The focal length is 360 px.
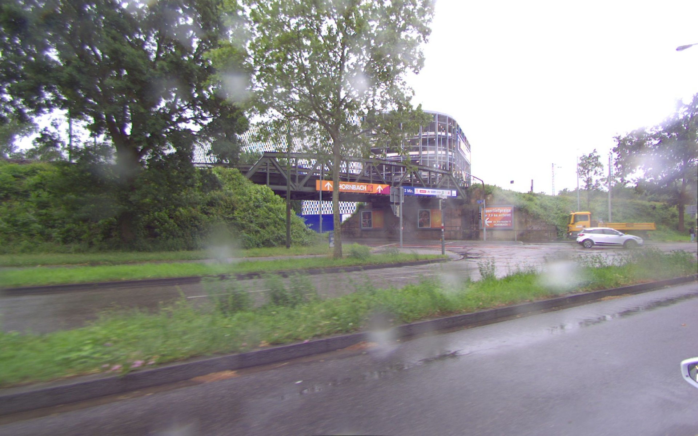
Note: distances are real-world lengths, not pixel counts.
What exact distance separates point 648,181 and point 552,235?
1265 inches

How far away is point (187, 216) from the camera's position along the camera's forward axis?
24.1m

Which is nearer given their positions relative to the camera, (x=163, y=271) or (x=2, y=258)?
(x=163, y=271)

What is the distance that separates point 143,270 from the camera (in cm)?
1079

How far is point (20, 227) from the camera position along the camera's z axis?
19414mm

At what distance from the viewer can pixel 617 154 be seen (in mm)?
61372

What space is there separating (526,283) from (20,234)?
24.5 meters

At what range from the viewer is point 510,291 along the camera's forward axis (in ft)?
20.9

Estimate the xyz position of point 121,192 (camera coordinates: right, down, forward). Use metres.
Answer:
(-11.57, -1.35, 17.98)

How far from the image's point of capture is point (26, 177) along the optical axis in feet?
75.5

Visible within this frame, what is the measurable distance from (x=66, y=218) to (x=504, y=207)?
42.1m

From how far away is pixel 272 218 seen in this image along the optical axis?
2646cm

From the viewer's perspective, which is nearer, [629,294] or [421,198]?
[629,294]

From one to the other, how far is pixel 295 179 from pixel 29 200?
1984cm

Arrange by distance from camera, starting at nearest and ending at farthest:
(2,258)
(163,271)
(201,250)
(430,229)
1. (163,271)
2. (2,258)
3. (201,250)
4. (430,229)

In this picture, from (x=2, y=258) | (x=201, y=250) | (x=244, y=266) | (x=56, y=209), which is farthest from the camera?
(x=56, y=209)

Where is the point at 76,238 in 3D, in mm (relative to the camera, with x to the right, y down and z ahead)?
(-15415, 963, 20082)

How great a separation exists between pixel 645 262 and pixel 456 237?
2848 cm

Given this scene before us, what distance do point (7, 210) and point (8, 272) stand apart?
1468 cm

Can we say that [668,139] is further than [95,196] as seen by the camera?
Yes

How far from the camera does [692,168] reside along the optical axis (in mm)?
51420

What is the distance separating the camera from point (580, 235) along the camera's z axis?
2733cm

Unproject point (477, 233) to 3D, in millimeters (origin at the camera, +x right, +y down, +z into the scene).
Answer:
(15980, 1537, 45393)
